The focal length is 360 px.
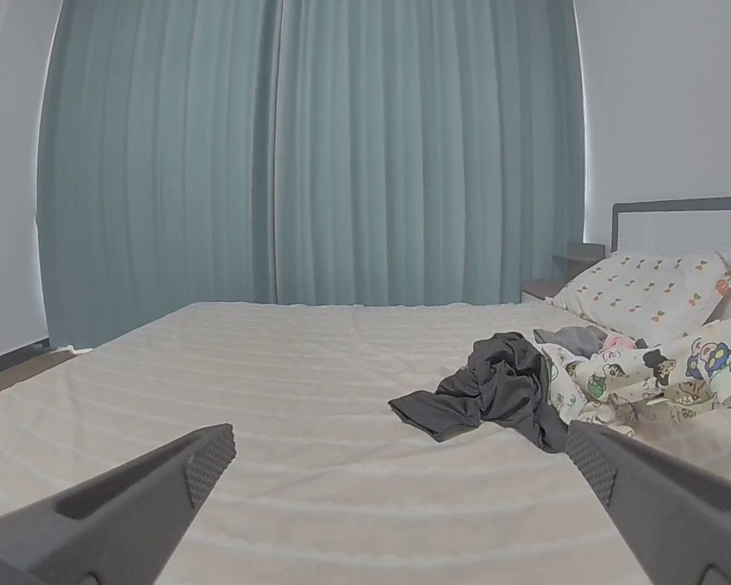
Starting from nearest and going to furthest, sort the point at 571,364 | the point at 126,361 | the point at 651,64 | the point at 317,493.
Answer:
the point at 317,493
the point at 571,364
the point at 126,361
the point at 651,64

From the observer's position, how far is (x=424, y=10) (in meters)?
1.51

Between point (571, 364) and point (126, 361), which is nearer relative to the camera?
point (571, 364)

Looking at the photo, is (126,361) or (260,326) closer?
(126,361)

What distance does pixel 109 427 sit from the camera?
1.897 feet

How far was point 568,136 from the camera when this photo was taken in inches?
64.23

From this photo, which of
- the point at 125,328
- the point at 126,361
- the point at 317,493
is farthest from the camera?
the point at 125,328

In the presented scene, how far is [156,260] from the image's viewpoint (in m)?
1.83

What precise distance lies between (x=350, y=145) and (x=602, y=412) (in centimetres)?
156.6

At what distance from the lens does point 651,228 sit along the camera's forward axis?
1137 mm

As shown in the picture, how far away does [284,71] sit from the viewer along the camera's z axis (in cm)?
160.6

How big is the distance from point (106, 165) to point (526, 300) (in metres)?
2.51

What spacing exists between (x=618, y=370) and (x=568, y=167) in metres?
1.59

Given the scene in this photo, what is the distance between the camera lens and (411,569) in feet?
1.08

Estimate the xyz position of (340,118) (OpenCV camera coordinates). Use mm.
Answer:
(-137, -862, 1648)

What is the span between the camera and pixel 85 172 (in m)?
1.75

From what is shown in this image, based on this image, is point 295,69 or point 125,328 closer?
point 295,69

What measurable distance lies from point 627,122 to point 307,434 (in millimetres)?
1744

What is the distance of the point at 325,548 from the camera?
363 millimetres

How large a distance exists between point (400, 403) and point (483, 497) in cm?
24.8

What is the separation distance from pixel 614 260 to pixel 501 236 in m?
0.59

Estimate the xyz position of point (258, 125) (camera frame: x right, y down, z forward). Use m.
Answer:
(-0.560, -0.838, 1.666)

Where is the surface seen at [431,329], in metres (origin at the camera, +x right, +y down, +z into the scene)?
(0.221, 0.128, 1.196)
